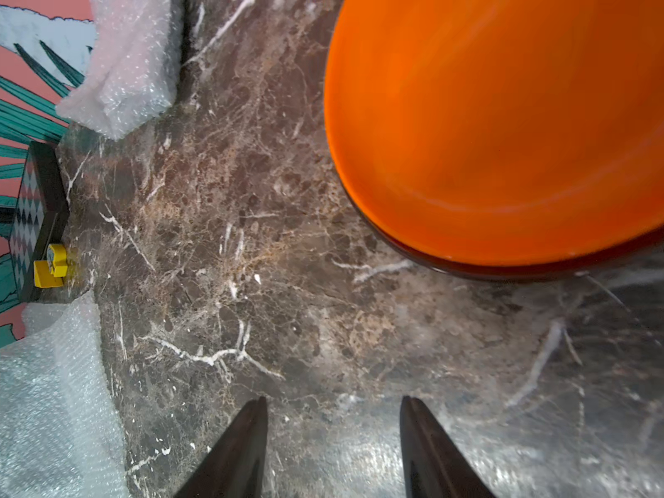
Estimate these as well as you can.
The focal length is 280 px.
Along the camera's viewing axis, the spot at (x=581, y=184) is ten centimetres out.
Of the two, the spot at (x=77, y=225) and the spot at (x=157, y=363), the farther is the spot at (x=77, y=225).
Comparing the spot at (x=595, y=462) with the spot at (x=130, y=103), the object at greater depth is the spot at (x=130, y=103).
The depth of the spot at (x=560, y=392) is eleven centimetres.
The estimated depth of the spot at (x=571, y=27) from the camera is ten centimetres.
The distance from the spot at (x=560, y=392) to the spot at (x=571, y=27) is thirteen centimetres.
